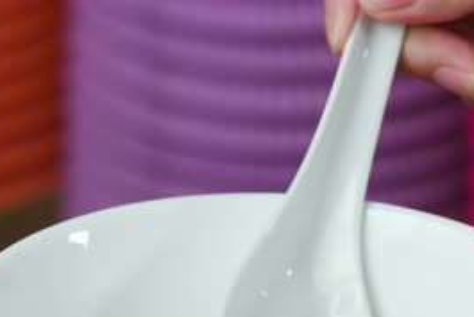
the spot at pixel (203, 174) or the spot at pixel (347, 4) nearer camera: The spot at pixel (347, 4).
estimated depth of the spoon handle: 58 cm.
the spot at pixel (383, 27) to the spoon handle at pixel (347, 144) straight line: 3 cm.
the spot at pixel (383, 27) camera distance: 60 cm.
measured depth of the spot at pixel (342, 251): 56 cm.
